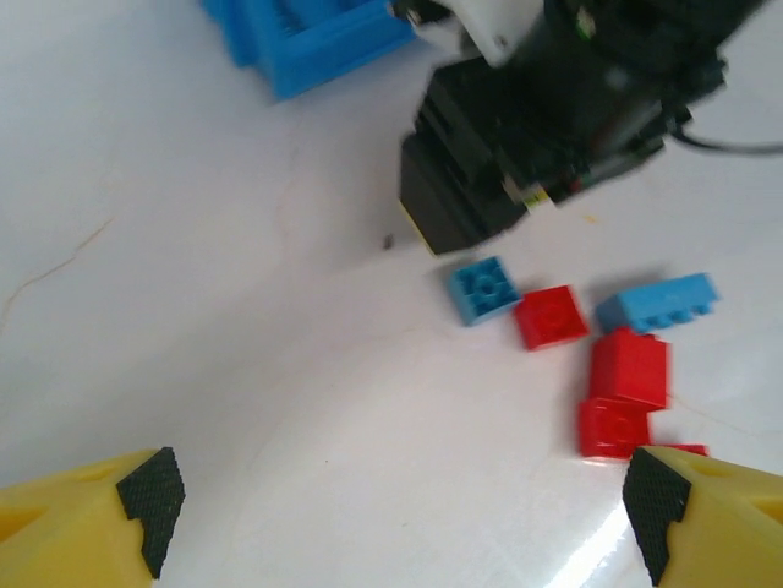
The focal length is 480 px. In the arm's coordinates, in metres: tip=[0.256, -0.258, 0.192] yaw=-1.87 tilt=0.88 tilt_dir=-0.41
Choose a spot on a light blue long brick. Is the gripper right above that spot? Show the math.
Light blue long brick: at (657, 303)
Spot straight below the gripper: (358, 495)
Gap right in the image ≈ 0.173 m
Gap up in the image ≈ 0.101 m
Image right, in the arm's axes = (cos(yaw), sin(yaw)) = (cos(-1.87), sin(-1.87)) = (-0.295, -0.956)
Image up, in the arm's axes = (-sin(yaw), cos(yaw)) = (0.956, -0.295)
Move = gap right × image right + gap up × image up = 0.173 × (-0.295, -0.956) + 0.101 × (0.956, -0.295) = (0.046, -0.195) m
New position = tip + move = (0.256, -0.258) + (0.046, -0.195) = (0.302, -0.453) m
Distance to move = √(0.046² + (-0.195)²) = 0.200 m
Lined up (within 0.02 m)? 0.200 ≥ 0.02, so no
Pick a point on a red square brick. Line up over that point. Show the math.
Red square brick: at (551, 316)
Spot straight below the gripper: (358, 495)
Gap right in the image ≈ 0.109 m
Gap up in the image ≈ 0.094 m
Image right, in the arm's axes = (cos(yaw), sin(yaw)) = (cos(-1.87), sin(-1.87)) = (-0.295, -0.956)
Image up, in the arm's axes = (-sin(yaw), cos(yaw)) = (0.956, -0.295)
Move = gap right × image right + gap up × image up = 0.109 × (-0.295, -0.956) + 0.094 × (0.956, -0.295) = (0.058, -0.132) m
New position = tip + move = (0.256, -0.258) + (0.058, -0.132) = (0.314, -0.390) m
Distance to move = √(0.058² + (-0.132)²) = 0.144 m
Already lined up (within 0.02 m)? 0.144 ≥ 0.02, so no
